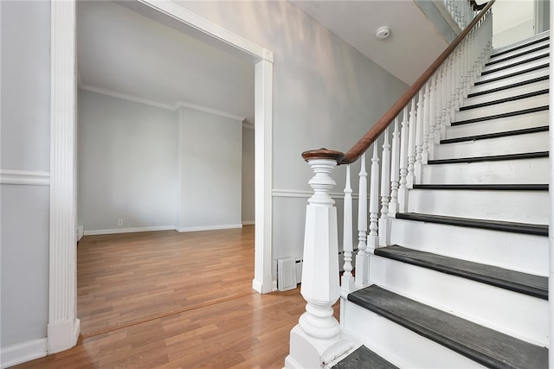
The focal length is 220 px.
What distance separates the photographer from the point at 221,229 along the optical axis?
504cm

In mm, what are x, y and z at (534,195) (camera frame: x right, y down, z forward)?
(1344, 59, 1143)

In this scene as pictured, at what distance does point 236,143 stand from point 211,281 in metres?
3.84

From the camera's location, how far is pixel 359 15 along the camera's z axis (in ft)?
7.59

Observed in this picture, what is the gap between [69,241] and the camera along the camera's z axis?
121cm

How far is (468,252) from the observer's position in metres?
1.17

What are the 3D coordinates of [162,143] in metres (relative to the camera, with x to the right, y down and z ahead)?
(-2.47, -0.90, 4.72)

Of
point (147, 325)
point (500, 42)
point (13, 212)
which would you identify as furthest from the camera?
point (500, 42)

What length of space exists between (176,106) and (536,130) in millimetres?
5257

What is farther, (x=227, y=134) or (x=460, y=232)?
(x=227, y=134)

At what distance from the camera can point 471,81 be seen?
2404mm

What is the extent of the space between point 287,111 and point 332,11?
118 cm

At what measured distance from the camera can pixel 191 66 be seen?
315 centimetres

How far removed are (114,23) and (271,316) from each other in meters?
3.25

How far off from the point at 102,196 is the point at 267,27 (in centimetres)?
419

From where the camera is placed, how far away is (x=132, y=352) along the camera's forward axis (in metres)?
1.20

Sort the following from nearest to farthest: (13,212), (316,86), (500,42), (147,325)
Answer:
(13,212)
(147,325)
(316,86)
(500,42)

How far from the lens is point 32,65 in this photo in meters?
1.14

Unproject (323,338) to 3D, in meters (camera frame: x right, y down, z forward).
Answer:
(0.21, 0.69, 0.98)

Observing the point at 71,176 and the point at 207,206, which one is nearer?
the point at 71,176

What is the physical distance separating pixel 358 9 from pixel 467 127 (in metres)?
1.56

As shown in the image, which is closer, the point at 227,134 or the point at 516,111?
the point at 516,111

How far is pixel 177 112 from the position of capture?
4.79 meters
